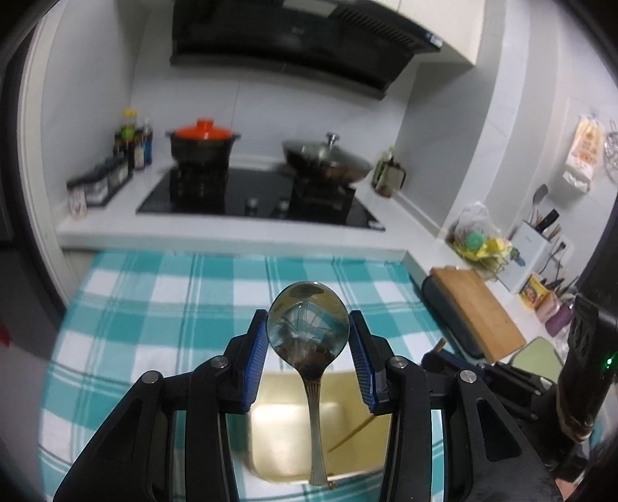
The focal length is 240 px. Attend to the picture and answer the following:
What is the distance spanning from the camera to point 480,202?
0.724 m

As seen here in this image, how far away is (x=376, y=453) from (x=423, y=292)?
45.8 centimetres

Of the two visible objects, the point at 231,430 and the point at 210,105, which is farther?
the point at 210,105

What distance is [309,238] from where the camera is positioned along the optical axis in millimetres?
600

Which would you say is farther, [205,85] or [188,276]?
[205,85]

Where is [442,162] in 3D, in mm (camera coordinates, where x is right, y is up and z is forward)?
(527, 364, 770)

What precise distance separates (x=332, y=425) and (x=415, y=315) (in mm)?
361

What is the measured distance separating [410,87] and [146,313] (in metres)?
1.326

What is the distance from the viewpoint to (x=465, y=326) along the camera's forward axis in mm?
441

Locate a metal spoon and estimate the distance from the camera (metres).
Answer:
(309, 328), 0.107 metres

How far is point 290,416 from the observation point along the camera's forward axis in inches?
11.50

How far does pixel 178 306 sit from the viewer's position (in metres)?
0.401

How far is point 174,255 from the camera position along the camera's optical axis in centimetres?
49.8

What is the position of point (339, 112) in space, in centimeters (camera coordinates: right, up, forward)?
(14.4, 63.0, 90.8)

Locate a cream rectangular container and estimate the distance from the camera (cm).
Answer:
(285, 444), 25.6 cm

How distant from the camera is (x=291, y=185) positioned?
2.795 ft

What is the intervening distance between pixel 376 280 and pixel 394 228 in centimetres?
26.6

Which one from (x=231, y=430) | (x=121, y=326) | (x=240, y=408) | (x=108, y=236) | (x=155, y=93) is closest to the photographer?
(x=240, y=408)

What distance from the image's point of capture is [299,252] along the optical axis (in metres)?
0.590
